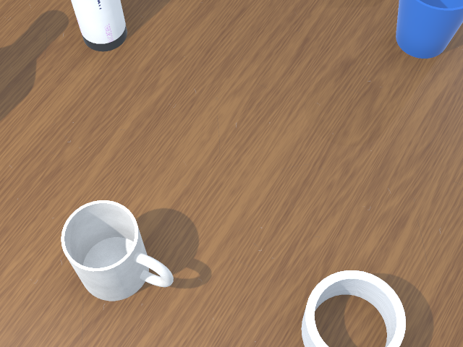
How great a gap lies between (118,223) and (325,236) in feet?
0.71

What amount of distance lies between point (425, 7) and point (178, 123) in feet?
0.99

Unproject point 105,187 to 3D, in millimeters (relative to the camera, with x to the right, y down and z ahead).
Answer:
(-139, 16, 761)

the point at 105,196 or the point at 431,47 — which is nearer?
the point at 105,196

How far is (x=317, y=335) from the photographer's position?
0.63 m

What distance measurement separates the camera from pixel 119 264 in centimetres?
62.6

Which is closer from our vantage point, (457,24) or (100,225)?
(100,225)

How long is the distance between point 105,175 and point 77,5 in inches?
7.79

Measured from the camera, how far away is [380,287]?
0.65 m

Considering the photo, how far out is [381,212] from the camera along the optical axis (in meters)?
0.74

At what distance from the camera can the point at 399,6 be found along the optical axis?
31.49 inches

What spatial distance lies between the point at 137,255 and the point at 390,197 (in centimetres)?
28.7

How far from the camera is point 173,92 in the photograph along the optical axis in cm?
82.0

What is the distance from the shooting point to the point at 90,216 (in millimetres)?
673

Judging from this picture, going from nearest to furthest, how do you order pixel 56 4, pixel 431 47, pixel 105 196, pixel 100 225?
pixel 100 225
pixel 105 196
pixel 431 47
pixel 56 4

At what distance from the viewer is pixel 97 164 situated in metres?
0.78

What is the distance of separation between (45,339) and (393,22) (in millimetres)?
557

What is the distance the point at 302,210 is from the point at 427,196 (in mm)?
138

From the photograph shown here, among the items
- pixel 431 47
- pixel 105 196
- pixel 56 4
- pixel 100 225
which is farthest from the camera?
pixel 56 4

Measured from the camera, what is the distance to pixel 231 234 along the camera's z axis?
0.73 meters

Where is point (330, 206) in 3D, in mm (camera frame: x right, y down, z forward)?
(107, 36, 747)

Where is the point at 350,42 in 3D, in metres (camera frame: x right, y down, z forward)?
(0.147, -0.163, 0.852)

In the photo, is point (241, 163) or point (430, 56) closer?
point (241, 163)
